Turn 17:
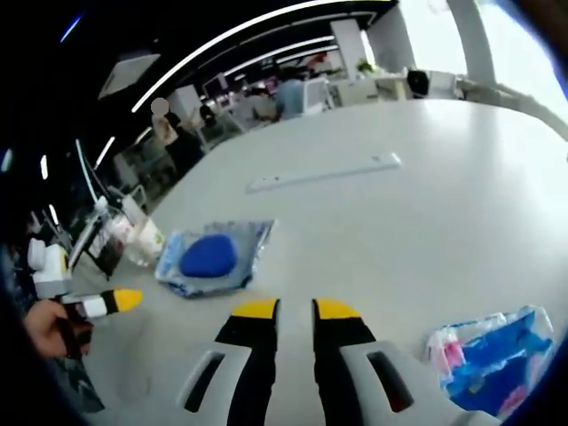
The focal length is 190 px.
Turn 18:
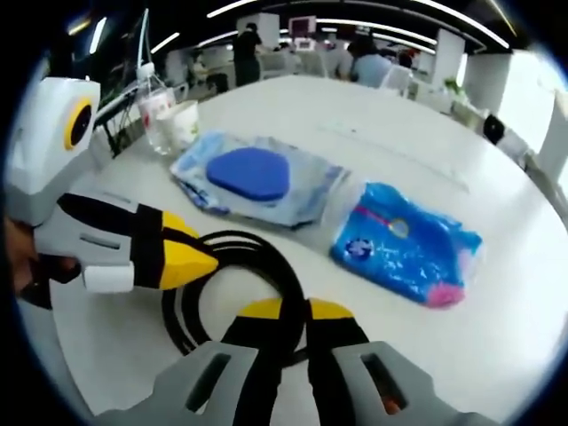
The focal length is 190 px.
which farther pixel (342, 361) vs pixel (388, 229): pixel (388, 229)
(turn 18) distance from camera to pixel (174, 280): 96 millimeters
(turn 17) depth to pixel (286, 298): 181 millimeters
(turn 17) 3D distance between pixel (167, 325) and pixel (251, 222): 203 millimeters
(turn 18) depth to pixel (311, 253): 154 millimeters
